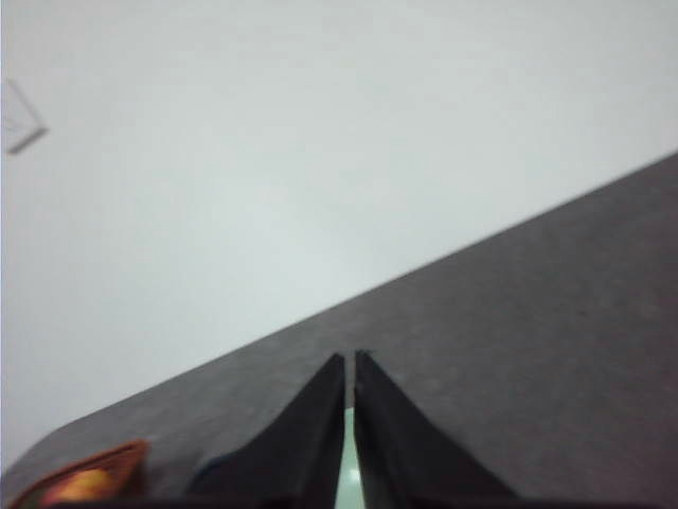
Input: What's the range from the camera to the spot at pixel x=606, y=130? Roughly is fine.
Output: 65 cm
Input: From where this photo was taken, how far away is the spot at pixel x=520, y=247? Roughly is fine.
Output: 62 cm
Input: Could you estimate how far the spot at pixel x=523, y=329 is from the camera? Roughly is fine.
Output: 46 cm
Input: How much distance separates the camera from the spot at pixel x=184, y=449? Roughly is fine.
Output: 59 cm
Input: Which of the spot at pixel x=560, y=302 and the spot at pixel x=506, y=150 is the camera farther from?
Output: the spot at pixel x=506, y=150
Input: Give me the direct distance from the spot at pixel x=506, y=150 to the spot at pixel x=520, y=247. Roughly is fine.
Output: 15 cm
Input: please estimate depth for the spot at pixel x=17, y=83
Roughly is fine.
Output: 76 cm
Input: What is the true 3D distance from the spot at pixel x=184, y=449 to the spot at pixel x=523, y=329? Roughly is fine.
Output: 43 cm
